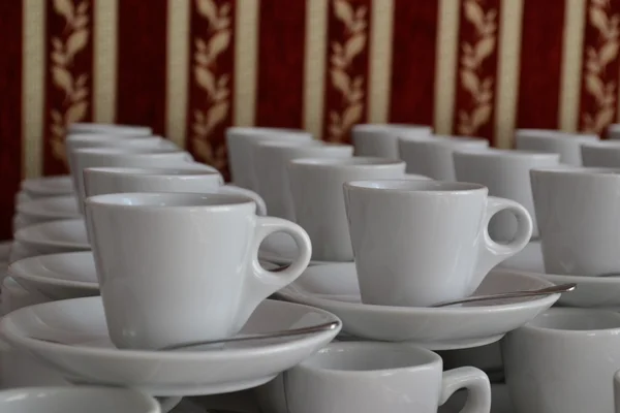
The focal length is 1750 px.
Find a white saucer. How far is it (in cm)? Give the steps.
Pixel: (420, 319)
Edge pixels: (277, 294), (546, 309)
Size in the image = √((546 - 277)² + (309 - 294)²) = 269 px
Actual size ≈ 12.0 cm
Depth = focal length × actual size / size in the image = 1750 × 12.0 / 269 = 78.1 cm
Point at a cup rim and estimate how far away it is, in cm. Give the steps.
Pixel: (173, 196)
Edge pixels: (84, 200), (253, 202)
Size in the image = √((253 - 84)² + (202 - 200)²) = 169 px
Actual size ≈ 7.5 cm
Depth = focal length × actual size / size in the image = 1750 × 7.5 / 169 = 77.7 cm
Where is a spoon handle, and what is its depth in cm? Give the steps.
Pixel: (262, 336)
Edge pixels: (161, 350), (339, 325)
Size in the image = √((339 - 161)² + (350 - 325)²) = 180 px
Actual size ≈ 7.6 cm
Depth = focal length × actual size / size in the image = 1750 × 7.6 / 180 = 73.9 cm
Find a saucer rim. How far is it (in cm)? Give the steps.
Pixel: (427, 310)
Edge pixels: (278, 295), (559, 297)
Size in the image = √((559 - 278)² + (297 - 295)²) = 281 px
Actual size ≈ 13.2 cm
Depth = focal length × actual size / size in the image = 1750 × 13.2 / 281 = 82.2 cm
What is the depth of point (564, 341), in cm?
79.9
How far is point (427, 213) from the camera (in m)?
0.821
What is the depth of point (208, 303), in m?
0.757
